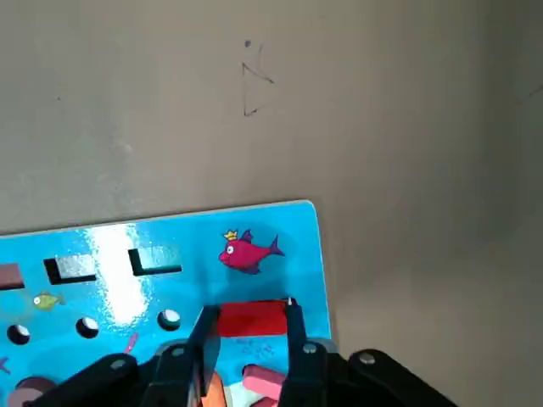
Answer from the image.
What depth would a depth sensor at the camera report for the spot at pixel [218, 71]? I need it in mm. Answer: 143 millimeters
So is the printed pink fish located at [247, 250] further from the camera than 90 millimeters, would you say? Answer: yes
Answer this for the image: the spot at pixel [456, 93] closer to the camera than the spot at pixel [405, 341]? Answer: yes
At what distance from the camera does the spot at pixel [422, 86] appear? I need it in mm. Answer: 140 millimeters
The spot at pixel [315, 96] — depth? I need it in mm. Answer: 143 millimeters
What's the depth to the spot at pixel [93, 166]? I need it in mm. Answer: 156 millimeters
Estimate depth: the spot at pixel [411, 165]. I need it in mm. Answer: 147 millimeters
